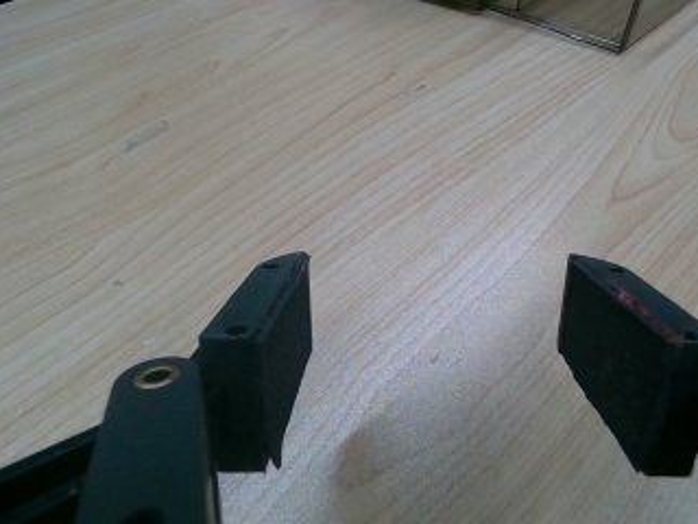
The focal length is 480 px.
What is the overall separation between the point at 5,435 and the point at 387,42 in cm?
23.7

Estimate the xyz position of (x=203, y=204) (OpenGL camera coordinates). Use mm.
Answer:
(-56, 22, -189)

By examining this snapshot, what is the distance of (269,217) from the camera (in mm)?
178

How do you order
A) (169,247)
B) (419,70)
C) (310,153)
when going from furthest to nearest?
(419,70)
(310,153)
(169,247)

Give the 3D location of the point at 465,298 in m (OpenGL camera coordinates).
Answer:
(0.035, -0.011, -0.141)

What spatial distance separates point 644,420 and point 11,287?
19.3cm

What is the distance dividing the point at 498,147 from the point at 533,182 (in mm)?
25

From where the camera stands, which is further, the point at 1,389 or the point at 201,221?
the point at 201,221

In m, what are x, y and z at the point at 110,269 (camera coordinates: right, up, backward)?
(-0.083, -0.003, -0.172)

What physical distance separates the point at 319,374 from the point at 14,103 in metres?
0.242

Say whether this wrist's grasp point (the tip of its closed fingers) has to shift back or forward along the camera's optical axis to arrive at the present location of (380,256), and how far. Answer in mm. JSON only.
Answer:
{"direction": "forward", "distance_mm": 45}

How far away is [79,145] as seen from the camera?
22.9 cm

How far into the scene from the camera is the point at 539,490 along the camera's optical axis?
104 mm

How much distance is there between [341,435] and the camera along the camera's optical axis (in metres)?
0.120

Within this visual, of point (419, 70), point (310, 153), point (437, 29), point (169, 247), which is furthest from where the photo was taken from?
point (437, 29)

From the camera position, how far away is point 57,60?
296 mm

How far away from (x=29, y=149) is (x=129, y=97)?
5.3 centimetres

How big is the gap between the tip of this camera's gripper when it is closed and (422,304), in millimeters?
31

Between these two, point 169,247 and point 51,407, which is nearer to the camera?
point 51,407

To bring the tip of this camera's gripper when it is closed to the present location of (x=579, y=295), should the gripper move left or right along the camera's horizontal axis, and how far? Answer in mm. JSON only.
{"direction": "right", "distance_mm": 25}

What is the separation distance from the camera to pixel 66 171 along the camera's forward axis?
216 mm

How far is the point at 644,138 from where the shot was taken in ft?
0.579

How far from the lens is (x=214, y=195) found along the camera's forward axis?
191 millimetres

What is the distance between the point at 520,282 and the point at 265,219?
0.306 ft

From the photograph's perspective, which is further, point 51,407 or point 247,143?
point 247,143

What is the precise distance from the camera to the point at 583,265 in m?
0.088

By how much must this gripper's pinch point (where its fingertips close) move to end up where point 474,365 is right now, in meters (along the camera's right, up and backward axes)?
(0.014, -0.021, -0.014)
